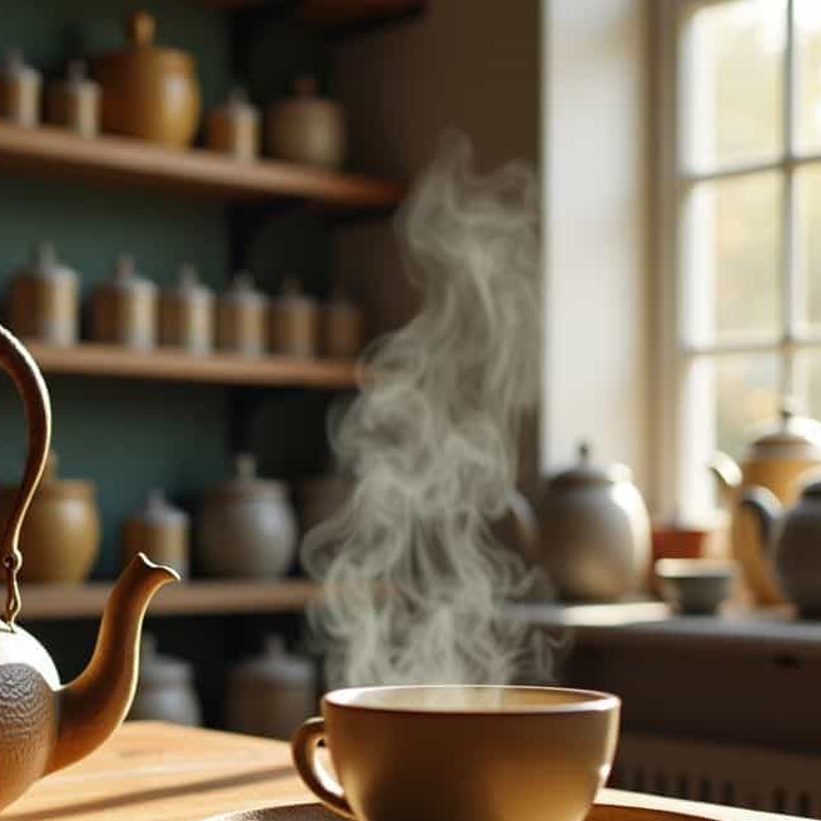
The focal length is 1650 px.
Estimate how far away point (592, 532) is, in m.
2.885
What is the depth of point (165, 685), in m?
3.033
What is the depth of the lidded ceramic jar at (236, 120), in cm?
324.6
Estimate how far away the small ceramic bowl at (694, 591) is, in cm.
269.3
